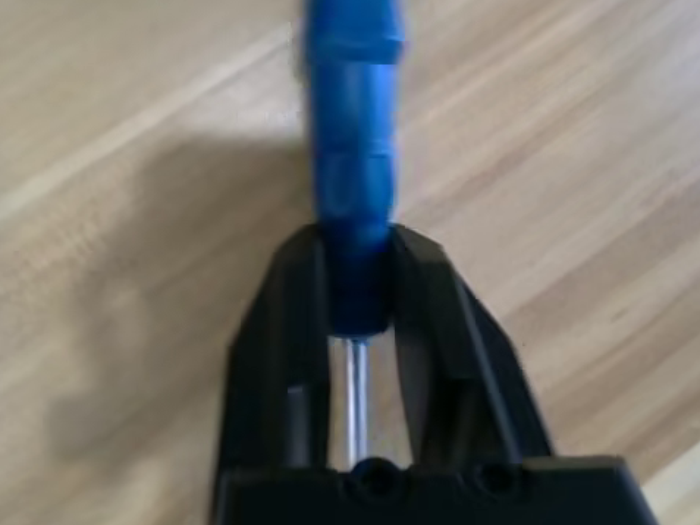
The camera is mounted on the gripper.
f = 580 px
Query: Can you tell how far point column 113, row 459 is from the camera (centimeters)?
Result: 13.5
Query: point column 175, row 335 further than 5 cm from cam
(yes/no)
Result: yes
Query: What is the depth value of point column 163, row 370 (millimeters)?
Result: 133
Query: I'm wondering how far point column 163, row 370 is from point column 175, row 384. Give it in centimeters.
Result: 0.4
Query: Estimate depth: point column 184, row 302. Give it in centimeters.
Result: 13.1
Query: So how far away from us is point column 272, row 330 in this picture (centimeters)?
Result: 9.2
